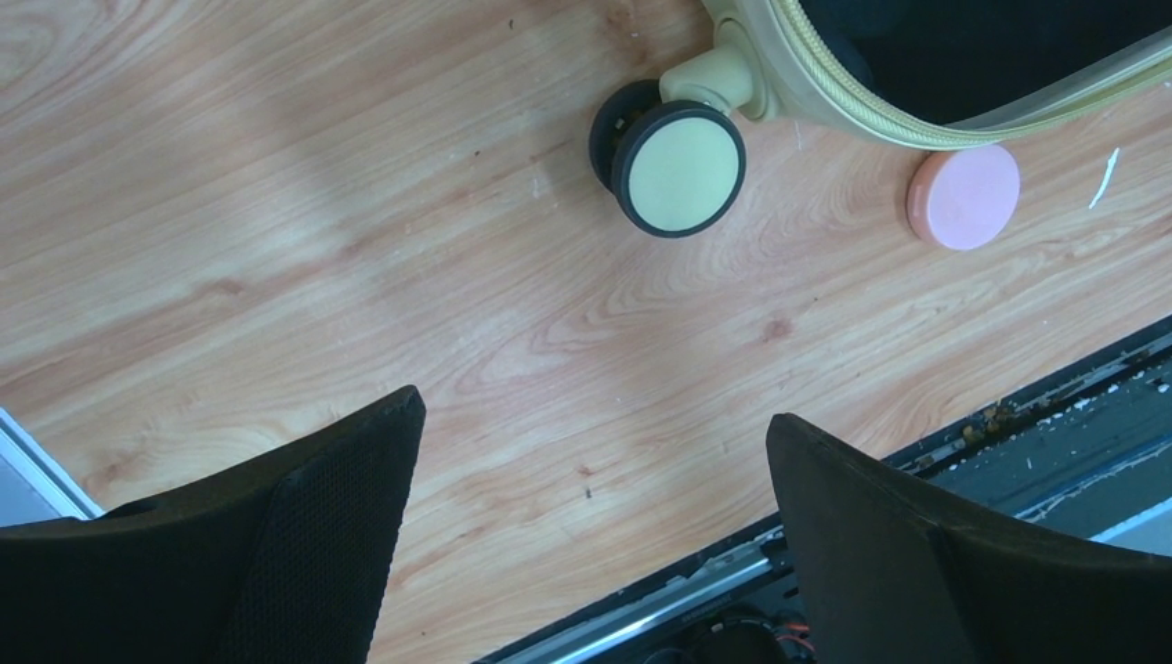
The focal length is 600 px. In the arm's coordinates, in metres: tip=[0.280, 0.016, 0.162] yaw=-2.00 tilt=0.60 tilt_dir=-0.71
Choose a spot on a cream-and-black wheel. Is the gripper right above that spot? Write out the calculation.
Cream-and-black wheel: at (665, 145)
Spot straight below the gripper: (540, 285)
Error right in the image ≈ 0.044 m
Error up in the image ≈ 0.065 m
Image right, in the arm's axes = (cos(yaw), sin(yaw)) = (cos(-2.00), sin(-2.00)) = (-0.416, -0.909)
Image up, in the arm's axes = (-sin(yaw), cos(yaw)) = (0.909, -0.416)
Move = error right × image right + error up × image up = 0.044 × (-0.416, -0.909) + 0.065 × (0.909, -0.416) = (0.041, -0.067) m
Target = tip + move = (0.280, 0.016) + (0.041, -0.067) = (0.321, -0.051) m
Distance to move = √(0.041² + (-0.067)²) = 0.079 m
Lined up (within 0.02 m)? 0.079 ≥ 0.02, so no
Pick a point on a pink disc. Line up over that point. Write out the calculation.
Pink disc: at (966, 183)
Spot straight below the gripper: (540, 285)
Error right in the image ≈ 0.216 m
Error up in the image ≈ 0.052 m
Image right, in the arm's axes = (cos(yaw), sin(yaw)) = (cos(-2.00), sin(-2.00)) = (-0.416, -0.909)
Image up, in the arm's axes = (-sin(yaw), cos(yaw)) = (0.909, -0.416)
Move = error right × image right + error up × image up = 0.216 × (-0.416, -0.909) + 0.052 × (0.909, -0.416) = (-0.043, -0.218) m
Target = tip + move = (0.280, 0.016) + (-0.043, -0.218) = (0.237, -0.202) m
Distance to move = √((-0.043)² + (-0.218)²) = 0.222 m
Lined up before moving (within 0.02 m)? 0.222 ≥ 0.02, so no
